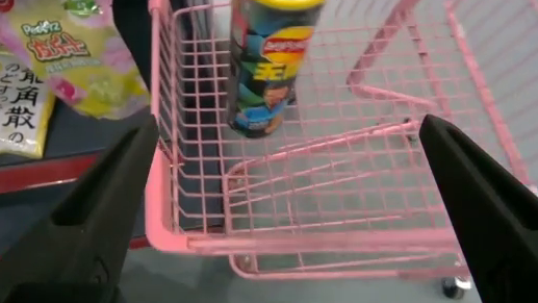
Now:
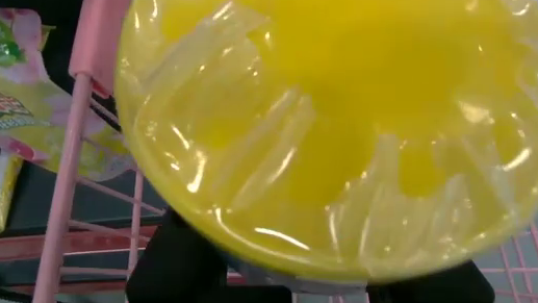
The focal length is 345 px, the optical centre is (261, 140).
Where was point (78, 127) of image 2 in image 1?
[159, 34]
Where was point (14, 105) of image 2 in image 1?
[77, 48]
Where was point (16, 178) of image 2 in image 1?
[48, 120]
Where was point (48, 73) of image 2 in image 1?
[114, 21]
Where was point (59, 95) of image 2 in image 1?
[117, 38]
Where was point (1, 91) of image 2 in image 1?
[74, 35]
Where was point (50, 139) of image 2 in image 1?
[93, 77]
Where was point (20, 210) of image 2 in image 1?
[53, 143]
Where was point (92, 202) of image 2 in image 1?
[113, 134]
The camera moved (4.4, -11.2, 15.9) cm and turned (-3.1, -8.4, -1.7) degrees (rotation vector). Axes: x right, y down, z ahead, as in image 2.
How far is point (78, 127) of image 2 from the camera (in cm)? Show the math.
Match in image 1: (159, 34)
Lens distortion: small
With the camera's turn undone = (159, 34) rotated by (3.1, 8.4, 1.7) degrees = (214, 15)
Parallax in x = 214 − 78 = 136 px
Pixels from centre = 214 − 261 = -47 px
Depth = (focal length × move right − pixels from centre × move ahead) / parallax = (345 × 4.4 − (-47) × 15.9) / 136 = (1518 − (-747.3)) / 136 = 2265.3 / 136 = 16.7 cm
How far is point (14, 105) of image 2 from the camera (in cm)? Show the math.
Match in image 1: (77, 48)
Lens distortion: small
With the camera's turn undone = (77, 48) rotated by (3.1, 8.4, 1.7) degrees = (138, 30)
Parallax in x = 138 − 14 = 124 px
Pixels from centre = 138 − 261 = -123 px
Depth = (focal length × move right − pixels from centre × move ahead) / parallax = (345 × 4.4 − (-123) × 15.9) / 124 = (1518 − (-1955.7)) / 124 = 3473.7 / 124 = 28.0 cm
